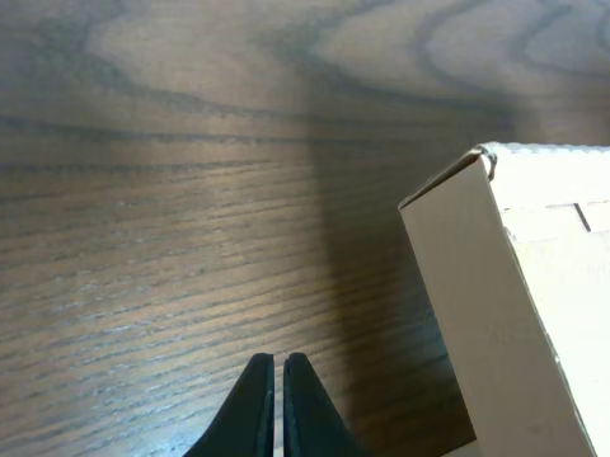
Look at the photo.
the camera and the spot at pixel column 516, row 140 less than 0.17 m apart?
Nope
the camera and the spot at pixel column 472, row 81 less than 0.7 m apart?
Yep
the camera and the spot at pixel column 357, row 251 less than 0.1 m apart?
Nope
the camera and the spot at pixel column 201, row 123 less than 0.3 m apart?
Yep
the camera and the spot at pixel column 399, row 117 less than 0.1 m apart?
Nope
the camera and the spot at pixel column 252, row 399 less than 0.03 m apart?
Nope
Has the spot at pixel column 371, row 123 got more than 0.5 m of space between it and the camera?
Nope
Estimate how far the spot at pixel column 371, row 123 lies from the spot at pixel column 399, row 117 in the physical scene. Answer in m. Digits only.
0.023
